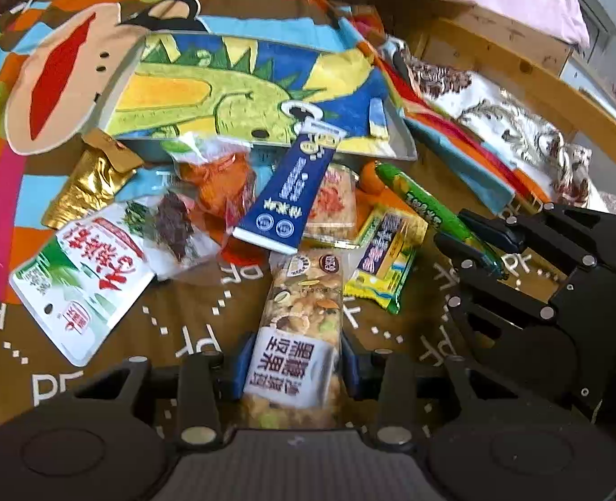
the metal tray at pixel (x=398, y=143) distance from viewpoint	38.7cm
distance camera to the white-and-red pouch at pixel (x=79, y=278)	17.6cm
camera-to-gold pack at pixel (x=88, y=188) distance	23.6cm
the dinosaur towel at pixel (x=250, y=80) farther than the yellow bar at pixel (x=385, y=256) by	16.2cm
front-most of the thin green sausage stick at pixel (x=421, y=202), the spot at pixel (x=258, y=373)	the spot at pixel (x=258, y=373)
depth to the orange pack at pixel (x=223, y=184)	25.5cm
the long blue pack at pixel (x=290, y=188) camera depth	25.6cm
